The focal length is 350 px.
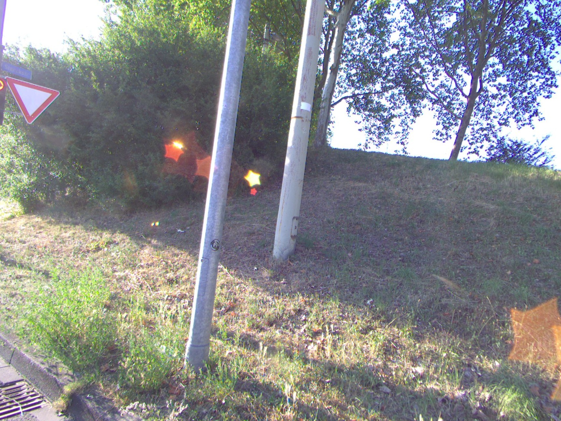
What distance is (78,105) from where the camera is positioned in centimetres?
910

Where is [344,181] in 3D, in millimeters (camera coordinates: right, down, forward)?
(1928, -822, 10283)

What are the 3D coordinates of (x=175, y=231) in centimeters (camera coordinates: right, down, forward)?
(-216, 42, 737)

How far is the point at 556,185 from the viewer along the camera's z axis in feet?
27.4

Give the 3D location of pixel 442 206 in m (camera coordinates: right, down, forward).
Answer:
(3.79, -0.08, 7.85)

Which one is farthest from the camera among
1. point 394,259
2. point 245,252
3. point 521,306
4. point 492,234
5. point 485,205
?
point 485,205

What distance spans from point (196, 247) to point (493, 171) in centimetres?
883

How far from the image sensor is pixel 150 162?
8.77 metres

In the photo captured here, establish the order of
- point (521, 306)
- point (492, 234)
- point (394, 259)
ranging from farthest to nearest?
point (492, 234) > point (394, 259) > point (521, 306)

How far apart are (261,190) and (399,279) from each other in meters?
5.86

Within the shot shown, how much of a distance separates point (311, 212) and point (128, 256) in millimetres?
3887

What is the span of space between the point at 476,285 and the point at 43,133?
35.3 ft

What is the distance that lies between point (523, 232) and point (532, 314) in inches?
130

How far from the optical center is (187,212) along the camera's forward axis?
28.0 ft

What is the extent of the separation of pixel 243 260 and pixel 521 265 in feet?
14.5

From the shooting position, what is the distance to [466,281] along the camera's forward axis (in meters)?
4.79

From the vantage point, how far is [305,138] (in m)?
5.67

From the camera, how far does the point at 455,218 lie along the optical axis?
23.8 ft

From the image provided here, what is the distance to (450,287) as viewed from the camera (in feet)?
15.1

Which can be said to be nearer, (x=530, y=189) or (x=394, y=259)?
(x=394, y=259)

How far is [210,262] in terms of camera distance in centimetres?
588

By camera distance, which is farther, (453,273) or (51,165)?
(51,165)

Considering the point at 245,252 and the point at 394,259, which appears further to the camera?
the point at 245,252
